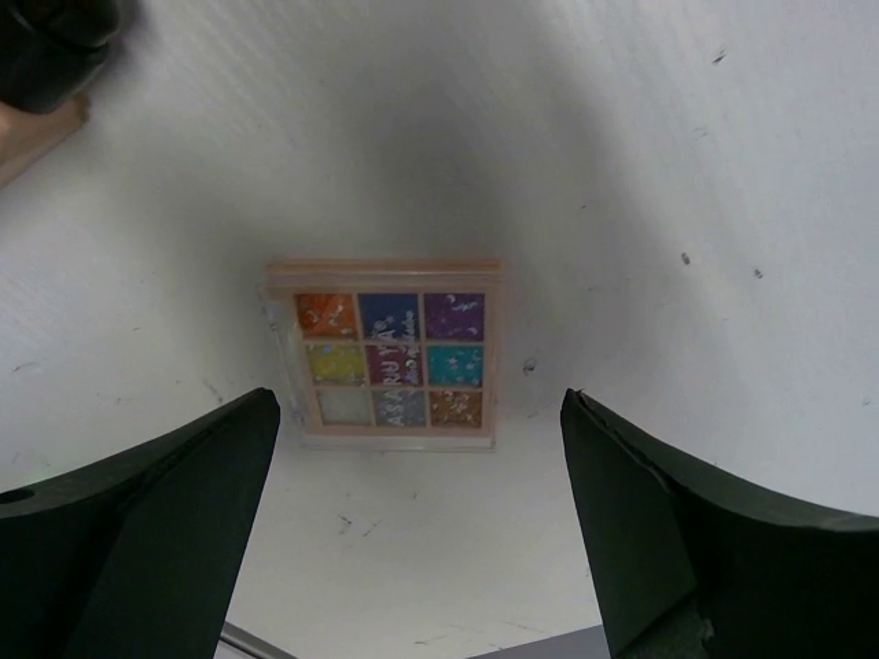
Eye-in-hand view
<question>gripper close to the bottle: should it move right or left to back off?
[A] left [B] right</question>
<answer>B</answer>
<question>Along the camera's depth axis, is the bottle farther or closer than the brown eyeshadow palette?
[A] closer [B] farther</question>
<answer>A</answer>
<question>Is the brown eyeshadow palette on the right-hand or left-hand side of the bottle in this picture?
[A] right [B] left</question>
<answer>A</answer>
